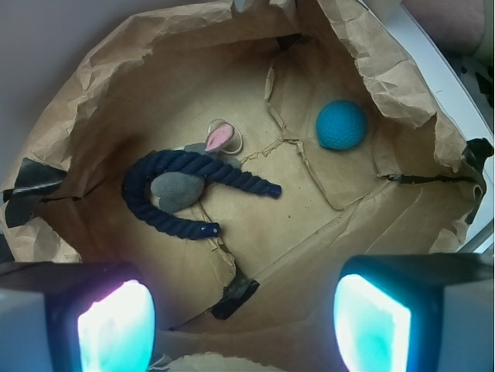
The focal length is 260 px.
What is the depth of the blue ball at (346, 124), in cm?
19.8
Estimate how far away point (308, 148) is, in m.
0.226
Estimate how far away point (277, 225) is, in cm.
23.1
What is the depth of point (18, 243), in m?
0.126
